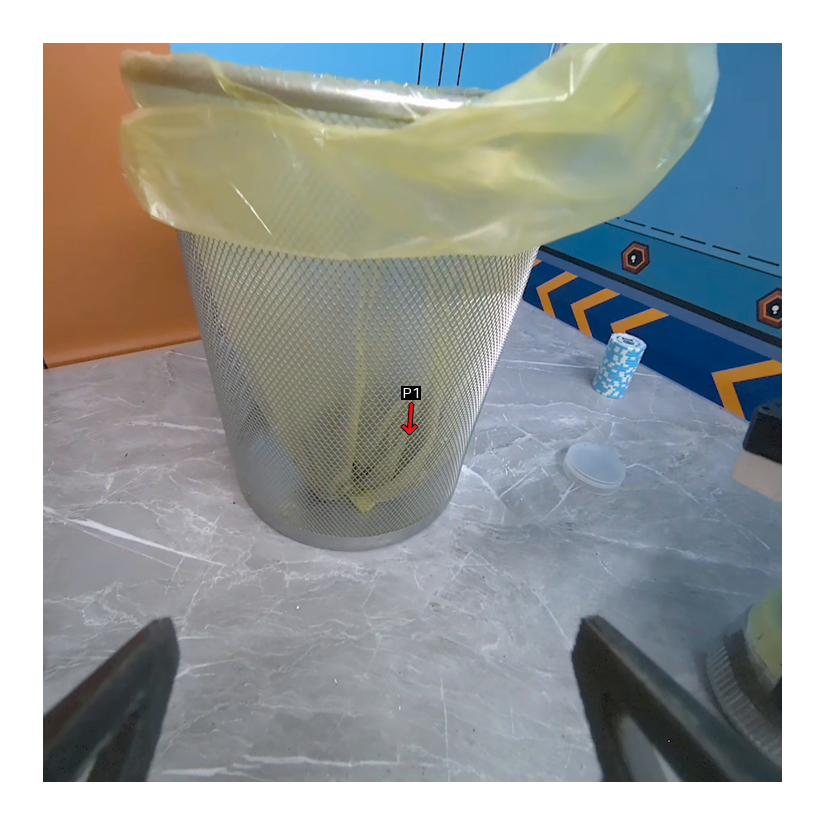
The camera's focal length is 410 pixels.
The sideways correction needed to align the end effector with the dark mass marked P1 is 1.9 centimetres to the right.
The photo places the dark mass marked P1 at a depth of 26.9 centimetres.
